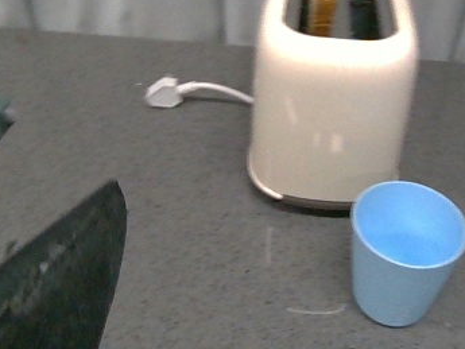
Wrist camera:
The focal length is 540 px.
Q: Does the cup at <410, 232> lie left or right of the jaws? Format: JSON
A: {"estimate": "right"}
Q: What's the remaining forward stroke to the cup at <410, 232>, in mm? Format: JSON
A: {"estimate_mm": 229}
